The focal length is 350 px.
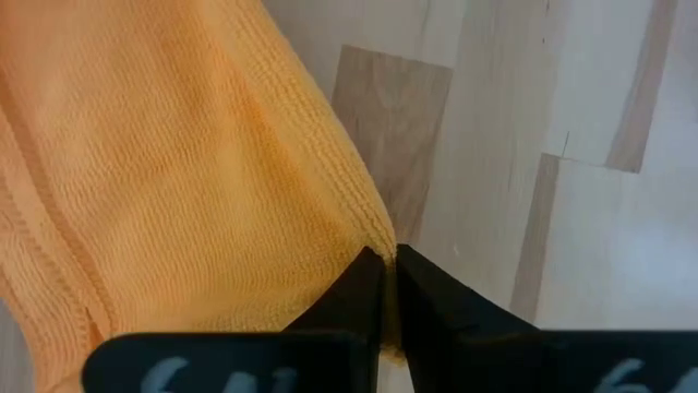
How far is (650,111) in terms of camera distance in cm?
15.2

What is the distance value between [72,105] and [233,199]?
7.0cm

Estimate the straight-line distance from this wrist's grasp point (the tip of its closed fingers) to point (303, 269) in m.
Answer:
0.034

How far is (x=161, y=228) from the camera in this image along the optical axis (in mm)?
131

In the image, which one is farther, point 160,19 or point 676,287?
point 676,287

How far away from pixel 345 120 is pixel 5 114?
12.7 cm

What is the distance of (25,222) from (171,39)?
8.8 centimetres

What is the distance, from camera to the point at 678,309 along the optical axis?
15.7cm

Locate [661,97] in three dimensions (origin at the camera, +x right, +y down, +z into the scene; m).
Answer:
(0.135, -0.045, 0.152)

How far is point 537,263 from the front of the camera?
6.01 inches

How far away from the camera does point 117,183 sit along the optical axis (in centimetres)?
13.0

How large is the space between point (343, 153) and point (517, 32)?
3.72 inches

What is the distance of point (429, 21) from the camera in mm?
145

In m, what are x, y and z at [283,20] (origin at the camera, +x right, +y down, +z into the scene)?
(-0.028, -0.073, 0.142)

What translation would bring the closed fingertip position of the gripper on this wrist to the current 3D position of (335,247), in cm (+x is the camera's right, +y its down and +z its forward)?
(-1.6, -0.2, 1.6)

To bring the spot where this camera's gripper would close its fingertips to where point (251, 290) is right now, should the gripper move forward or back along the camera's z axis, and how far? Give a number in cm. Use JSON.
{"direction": "forward", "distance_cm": 2.1}

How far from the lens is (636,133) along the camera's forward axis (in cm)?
15.2

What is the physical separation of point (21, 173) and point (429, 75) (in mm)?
162

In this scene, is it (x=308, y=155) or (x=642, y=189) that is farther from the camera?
(x=642, y=189)

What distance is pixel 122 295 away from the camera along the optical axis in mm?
131

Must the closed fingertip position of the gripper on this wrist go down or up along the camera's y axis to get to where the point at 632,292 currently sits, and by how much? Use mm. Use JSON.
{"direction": "down", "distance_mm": 22}

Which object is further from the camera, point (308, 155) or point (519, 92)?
point (519, 92)

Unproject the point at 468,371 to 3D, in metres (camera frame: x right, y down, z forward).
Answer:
(0.017, 0.025, 0.052)

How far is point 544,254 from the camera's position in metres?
0.153

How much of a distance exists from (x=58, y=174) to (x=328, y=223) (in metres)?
0.103
